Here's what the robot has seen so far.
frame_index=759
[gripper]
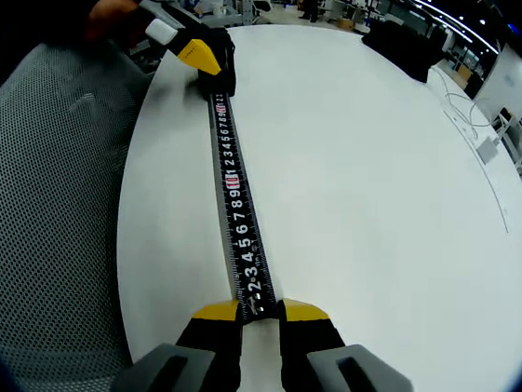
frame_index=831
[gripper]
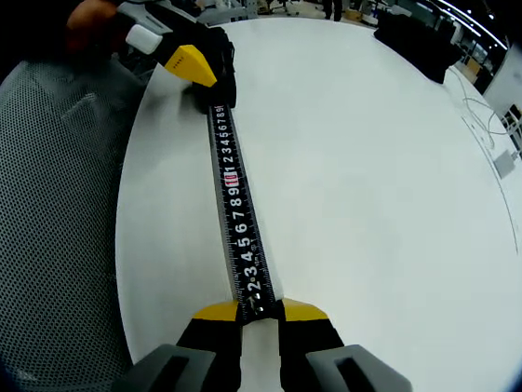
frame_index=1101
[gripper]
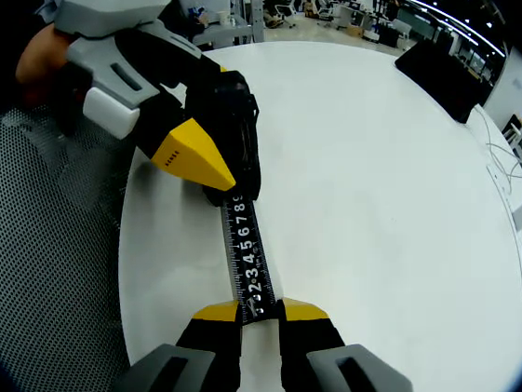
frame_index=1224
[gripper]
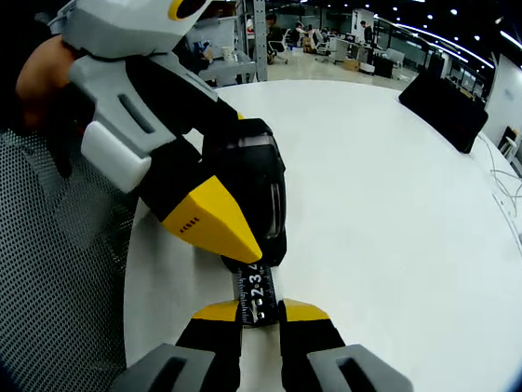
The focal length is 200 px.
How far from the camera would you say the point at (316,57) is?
3614 mm.
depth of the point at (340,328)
106 mm.
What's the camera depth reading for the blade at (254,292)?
111 mm.
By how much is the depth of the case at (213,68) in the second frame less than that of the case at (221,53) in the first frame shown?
24 mm.
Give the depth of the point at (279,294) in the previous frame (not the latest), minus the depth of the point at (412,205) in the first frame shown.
-37 mm.
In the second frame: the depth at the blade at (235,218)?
133 mm.
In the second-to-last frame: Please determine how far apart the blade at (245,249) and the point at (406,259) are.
140 mm.
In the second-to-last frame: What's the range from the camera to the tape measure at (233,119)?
113 mm.
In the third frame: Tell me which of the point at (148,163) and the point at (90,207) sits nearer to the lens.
The point at (90,207).
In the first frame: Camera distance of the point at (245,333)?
113 mm.
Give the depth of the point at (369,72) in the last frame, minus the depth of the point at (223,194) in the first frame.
2757 mm.
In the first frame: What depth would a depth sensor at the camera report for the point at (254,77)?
250 mm.
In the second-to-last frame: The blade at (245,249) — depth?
127 mm.
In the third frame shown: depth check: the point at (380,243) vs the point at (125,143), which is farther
The point at (125,143).
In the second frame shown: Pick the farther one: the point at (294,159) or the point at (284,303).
The point at (294,159).
